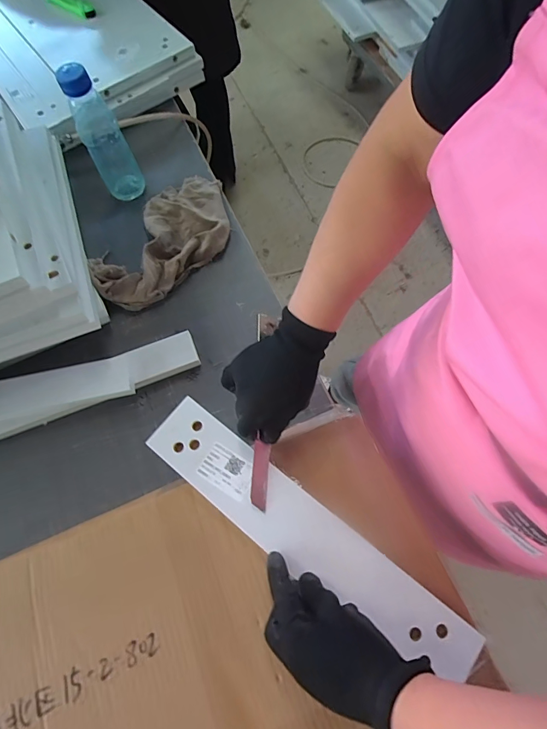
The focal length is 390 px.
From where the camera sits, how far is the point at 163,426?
0.44 meters

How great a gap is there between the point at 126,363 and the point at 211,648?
0.34 metres

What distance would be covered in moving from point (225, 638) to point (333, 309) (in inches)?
13.01

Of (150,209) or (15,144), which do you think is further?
(150,209)

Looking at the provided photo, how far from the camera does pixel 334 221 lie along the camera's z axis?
32.3 cm

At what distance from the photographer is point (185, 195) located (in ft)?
2.11

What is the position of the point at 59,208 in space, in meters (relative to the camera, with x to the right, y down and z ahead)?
(-0.295, -0.215, 0.534)

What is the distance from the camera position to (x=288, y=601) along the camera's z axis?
33.8cm

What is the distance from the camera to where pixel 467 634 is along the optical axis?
0.35 metres

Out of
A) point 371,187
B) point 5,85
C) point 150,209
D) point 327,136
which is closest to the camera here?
point 371,187

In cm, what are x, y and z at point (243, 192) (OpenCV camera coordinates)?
(-11.9, -67.1, 151.0)

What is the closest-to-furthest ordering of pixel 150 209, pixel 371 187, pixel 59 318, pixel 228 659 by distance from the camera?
pixel 371 187, pixel 228 659, pixel 59 318, pixel 150 209

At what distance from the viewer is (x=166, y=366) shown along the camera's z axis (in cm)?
52.8

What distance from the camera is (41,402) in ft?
1.64

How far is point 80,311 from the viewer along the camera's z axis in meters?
0.47

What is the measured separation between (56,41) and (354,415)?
874 millimetres

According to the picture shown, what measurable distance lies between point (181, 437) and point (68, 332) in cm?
20.1

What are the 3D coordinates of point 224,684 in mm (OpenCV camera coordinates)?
(-45, 293, 361)

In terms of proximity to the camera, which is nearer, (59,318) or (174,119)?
(59,318)

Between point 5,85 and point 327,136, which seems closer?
point 5,85

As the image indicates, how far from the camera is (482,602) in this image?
3.425ft

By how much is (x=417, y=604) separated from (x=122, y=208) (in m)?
0.68

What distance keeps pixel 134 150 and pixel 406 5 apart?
1255mm
